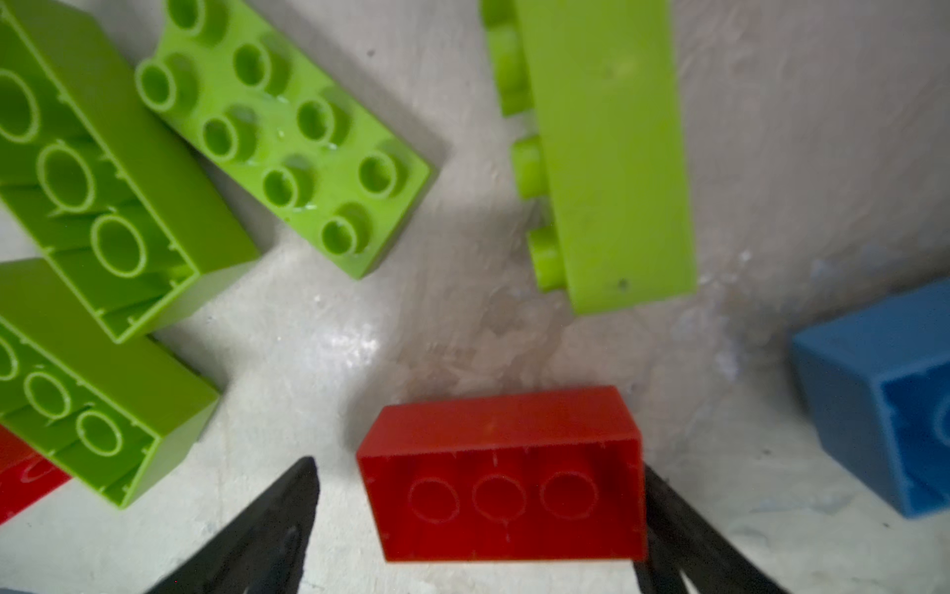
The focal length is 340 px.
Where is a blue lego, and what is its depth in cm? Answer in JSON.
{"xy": [859, 399], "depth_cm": 6.3}
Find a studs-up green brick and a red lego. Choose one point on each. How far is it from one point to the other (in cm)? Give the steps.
Studs-up green brick: pixel (229, 83), depth ≈ 7.6 cm
Red lego: pixel (506, 477), depth ≈ 7.9 cm
Difference across the image ≈ 10.6 cm
Depth difference = 7.9 − 7.6 = 0.3 cm
Distance = √(difference across the image² + depth difference²) = √(10.6² + 0.3²) = 10.6 cm
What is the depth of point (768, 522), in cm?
9.5
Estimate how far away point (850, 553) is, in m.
0.094
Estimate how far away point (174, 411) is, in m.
0.094
